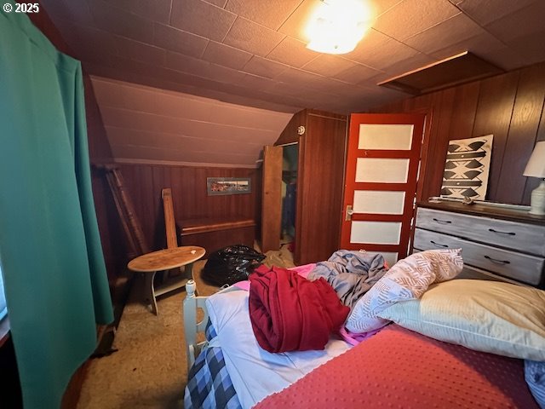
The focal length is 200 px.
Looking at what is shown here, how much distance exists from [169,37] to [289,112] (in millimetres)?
1751

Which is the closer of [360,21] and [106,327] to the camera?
[360,21]

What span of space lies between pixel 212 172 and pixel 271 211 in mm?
1172

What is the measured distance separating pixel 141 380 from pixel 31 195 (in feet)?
4.22

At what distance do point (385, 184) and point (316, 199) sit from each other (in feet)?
2.95

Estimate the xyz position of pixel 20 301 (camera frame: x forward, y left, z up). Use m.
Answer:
(0.70, 0.87, -0.33)

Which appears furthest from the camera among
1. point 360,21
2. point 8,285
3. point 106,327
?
point 106,327

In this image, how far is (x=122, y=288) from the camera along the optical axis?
7.47 feet

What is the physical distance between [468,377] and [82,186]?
5.88 ft

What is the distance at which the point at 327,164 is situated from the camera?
9.48 ft

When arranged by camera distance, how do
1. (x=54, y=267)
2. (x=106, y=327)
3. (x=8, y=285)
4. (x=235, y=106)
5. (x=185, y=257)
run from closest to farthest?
(x=8, y=285) < (x=54, y=267) < (x=106, y=327) < (x=185, y=257) < (x=235, y=106)

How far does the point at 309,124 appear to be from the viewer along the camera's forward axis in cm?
270

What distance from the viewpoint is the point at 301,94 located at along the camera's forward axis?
226 cm

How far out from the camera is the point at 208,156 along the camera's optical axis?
3156 mm

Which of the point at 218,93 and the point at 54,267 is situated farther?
the point at 218,93

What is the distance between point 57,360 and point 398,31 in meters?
2.49

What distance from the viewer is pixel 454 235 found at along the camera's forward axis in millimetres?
1745

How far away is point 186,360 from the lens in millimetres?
1460

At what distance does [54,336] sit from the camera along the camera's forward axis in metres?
0.84

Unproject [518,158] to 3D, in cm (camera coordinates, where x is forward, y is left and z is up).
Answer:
(172, -209, 40)

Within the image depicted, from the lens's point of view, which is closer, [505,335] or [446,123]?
[505,335]

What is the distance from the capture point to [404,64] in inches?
65.9

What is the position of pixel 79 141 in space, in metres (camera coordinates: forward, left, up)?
(1.15, 1.10, 0.36)
